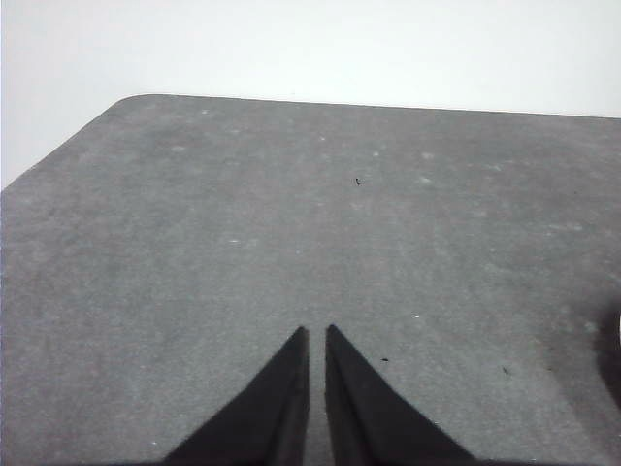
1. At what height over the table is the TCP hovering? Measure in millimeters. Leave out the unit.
117
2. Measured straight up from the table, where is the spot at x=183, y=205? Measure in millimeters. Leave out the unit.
0
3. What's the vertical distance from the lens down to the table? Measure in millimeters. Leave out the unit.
209
